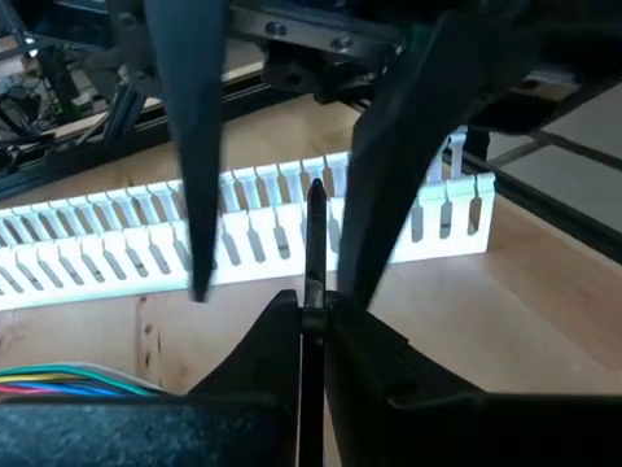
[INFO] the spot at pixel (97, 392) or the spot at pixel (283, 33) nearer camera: spot at pixel (283, 33)
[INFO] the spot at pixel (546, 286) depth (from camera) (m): 0.21
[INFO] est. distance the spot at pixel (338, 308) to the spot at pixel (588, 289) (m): 0.17
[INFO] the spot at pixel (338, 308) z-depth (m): 0.09
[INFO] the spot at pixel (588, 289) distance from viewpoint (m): 0.20
